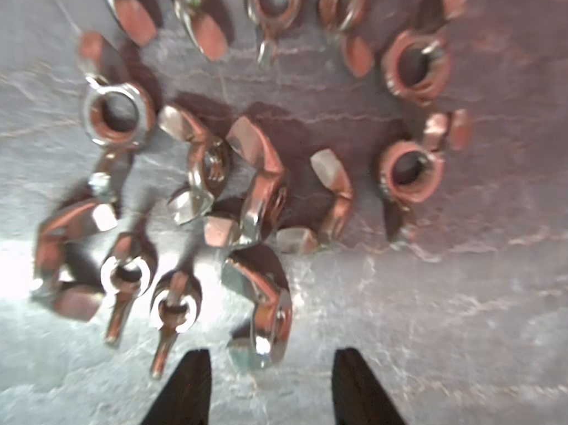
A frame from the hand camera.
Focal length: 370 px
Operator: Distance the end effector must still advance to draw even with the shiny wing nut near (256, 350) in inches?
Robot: 0.8
